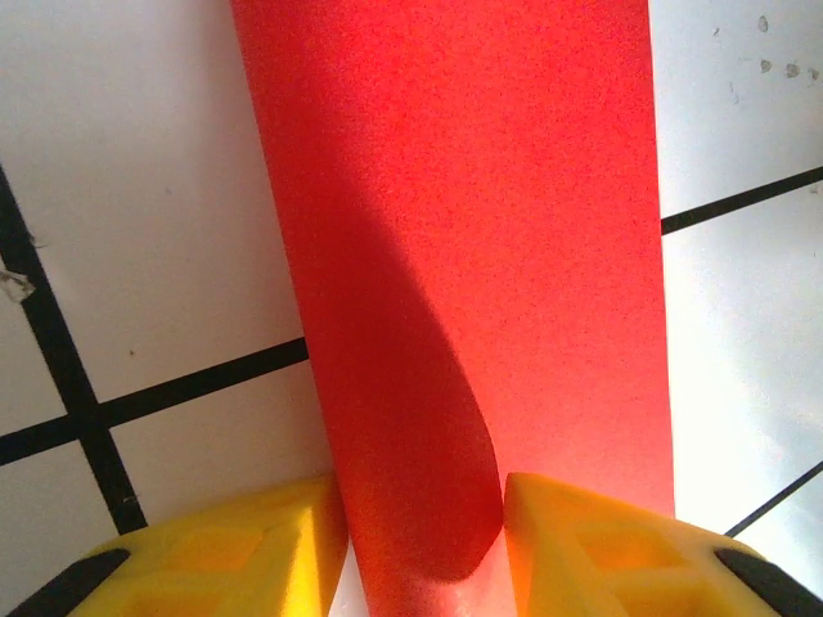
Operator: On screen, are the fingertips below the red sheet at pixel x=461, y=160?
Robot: yes
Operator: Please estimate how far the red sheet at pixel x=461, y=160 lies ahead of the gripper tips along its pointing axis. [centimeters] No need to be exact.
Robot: 2 centimetres
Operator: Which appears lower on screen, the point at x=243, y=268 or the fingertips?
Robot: the fingertips
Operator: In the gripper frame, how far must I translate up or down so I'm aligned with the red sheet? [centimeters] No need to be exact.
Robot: 6 centimetres up
